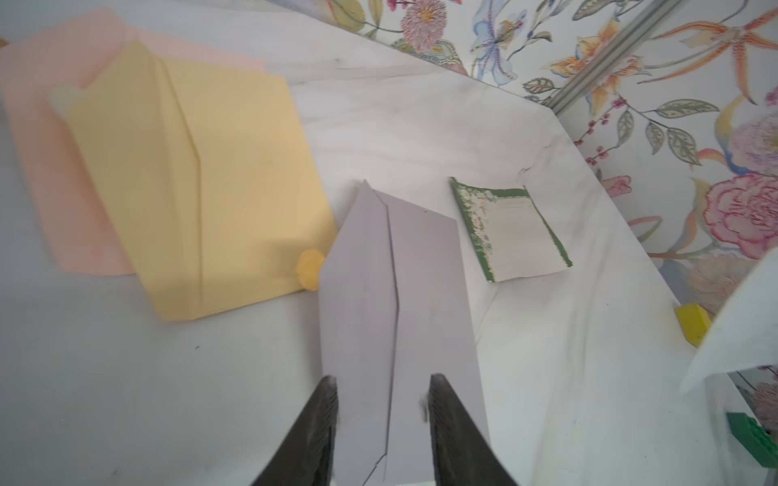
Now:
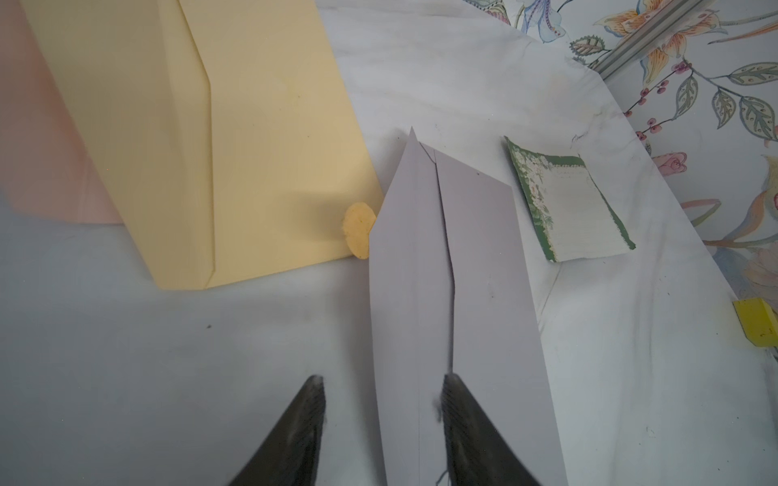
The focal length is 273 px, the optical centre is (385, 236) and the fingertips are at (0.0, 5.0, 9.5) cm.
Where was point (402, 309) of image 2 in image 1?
[351, 329]
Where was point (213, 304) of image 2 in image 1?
[202, 331]
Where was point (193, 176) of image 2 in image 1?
[186, 232]
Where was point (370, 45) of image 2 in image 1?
[334, 111]
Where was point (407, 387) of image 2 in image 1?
[354, 392]
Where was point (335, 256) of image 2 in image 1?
[294, 290]
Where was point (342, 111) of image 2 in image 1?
[306, 170]
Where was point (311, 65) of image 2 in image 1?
[281, 135]
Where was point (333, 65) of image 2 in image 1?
[300, 133]
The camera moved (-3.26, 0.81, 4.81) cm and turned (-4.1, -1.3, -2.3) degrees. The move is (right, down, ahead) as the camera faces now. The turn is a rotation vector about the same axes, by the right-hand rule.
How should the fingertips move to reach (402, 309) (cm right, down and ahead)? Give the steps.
Match in image 1: (351, 329)
Lens distortion: small
With the camera's turn undone = (351, 329) rotated by (4.1, 1.3, 2.3) degrees = (355, 306)
Disparity in x = 355 − 402 = -47 px
Pixels from centre = 355 − 385 = -30 px
Depth = (focal length × move right − pixels from centre × move ahead) / disparity = (273 × (-3.26) − (-30) × 4.81) / (-47) = (-889.98 − (-144.3)) / (-47) = -745.68 / (-47) = 15.9 cm
Right of the camera ≈ 1.0 cm
Down from the camera ≈ 4.0 cm
From the fingertips = (right, down, depth) − fingertips = (1.0, 4.0, 15.9) − (0.0, 5.0, 9.5) = (1.0, -1.0, 6.4) cm
Between the fingers? no
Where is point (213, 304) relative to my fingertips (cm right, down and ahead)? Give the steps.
Match in image 1: (202, 331)
Lens distortion: small
With the camera's turn undone = (202, 331) rotated by (4.1, 1.3, 2.3) degrees = (211, 301)
Disparity in y = 301 − 304 = -3 px, too small to triangulate
Estimated depth ≈ 12.1 cm
Right of the camera ≈ -7.6 cm
Down from the camera ≈ 2.8 cm
From the fingertips = (right, down, depth) − fingertips = (-7.6, 2.8, 12.1) − (0.0, 5.0, 9.5) = (-7.6, -2.2, 2.6) cm
Between the fingers? no
